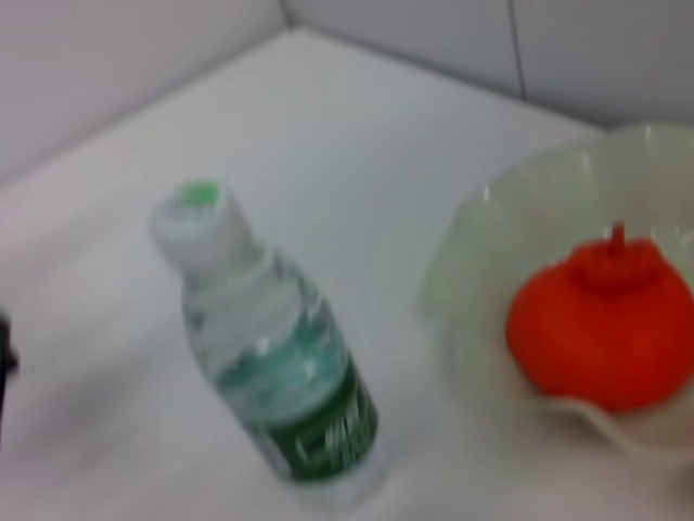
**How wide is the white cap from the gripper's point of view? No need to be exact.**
around 3 cm

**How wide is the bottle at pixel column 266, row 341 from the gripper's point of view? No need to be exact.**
around 6 cm

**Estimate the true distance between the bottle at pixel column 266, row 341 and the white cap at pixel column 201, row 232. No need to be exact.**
around 5 cm

